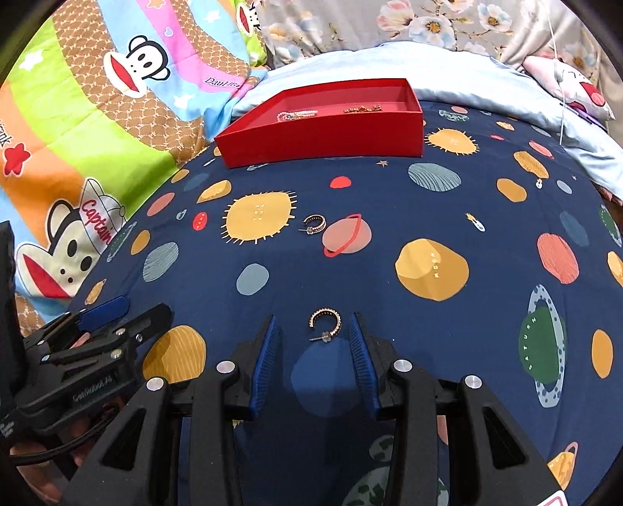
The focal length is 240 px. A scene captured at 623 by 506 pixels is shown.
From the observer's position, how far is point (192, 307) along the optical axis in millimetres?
159

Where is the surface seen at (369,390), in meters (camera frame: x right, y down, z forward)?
(0.019, 0.043, 0.072)

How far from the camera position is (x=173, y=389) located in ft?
0.219

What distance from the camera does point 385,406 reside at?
62mm

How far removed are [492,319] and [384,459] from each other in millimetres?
93

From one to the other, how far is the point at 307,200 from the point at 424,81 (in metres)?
0.395

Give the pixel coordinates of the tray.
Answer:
(322, 132)

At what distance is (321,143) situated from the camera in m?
0.231

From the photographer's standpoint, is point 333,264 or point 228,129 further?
point 228,129

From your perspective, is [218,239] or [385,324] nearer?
[385,324]

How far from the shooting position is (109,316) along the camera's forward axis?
0.154 m

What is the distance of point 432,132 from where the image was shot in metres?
0.246

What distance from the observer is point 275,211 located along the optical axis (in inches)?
8.01

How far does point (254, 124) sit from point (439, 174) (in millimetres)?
283

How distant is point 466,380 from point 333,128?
0.232 m

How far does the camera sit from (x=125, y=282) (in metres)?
0.197

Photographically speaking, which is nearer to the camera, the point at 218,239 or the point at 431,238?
the point at 431,238

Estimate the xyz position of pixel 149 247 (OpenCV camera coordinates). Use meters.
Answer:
(-0.182, -0.016, 0.223)
